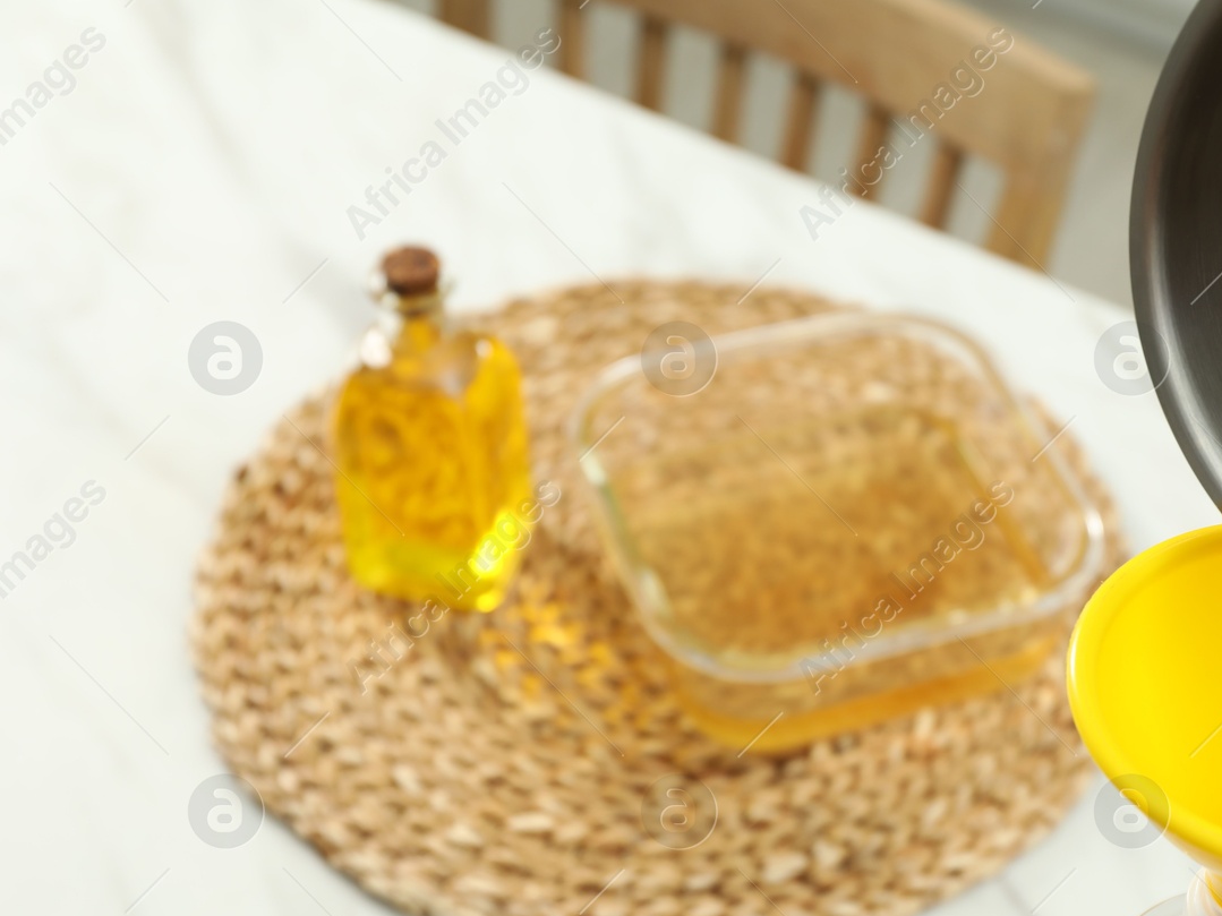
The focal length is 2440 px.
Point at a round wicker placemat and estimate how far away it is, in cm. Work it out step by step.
Pixel: (584, 718)
Opposite edges: (199, 580), (1011, 855)
Span in the image = √((1011 - 199)² + (855 - 580)²) = 857 px
True span ≈ 32.2 cm
Depth = focal length · true span / span in the image = 2440 · 32.2 / 857 = 91.7 cm
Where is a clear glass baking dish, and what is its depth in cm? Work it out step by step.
Pixel: (834, 520)
Opposite edges: (580, 459), (1087, 585)
Span in the image = √((1087 - 580)² + (585 - 459)²) = 522 px
True span ≈ 21.1 cm
Depth = focal length · true span / span in the image = 2440 · 21.1 / 522 = 98.6 cm
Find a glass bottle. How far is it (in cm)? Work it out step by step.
Pixel: (432, 450)
Opposite edges: (413, 247), (446, 606)
Span in the image = √((446 - 413)² + (606 - 247)²) = 361 px
True span ≈ 13.9 cm
Depth = focal length · true span / span in the image = 2440 · 13.9 / 361 = 94.0 cm
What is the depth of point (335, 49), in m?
1.162
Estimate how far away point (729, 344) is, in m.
1.014
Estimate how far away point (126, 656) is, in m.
0.925
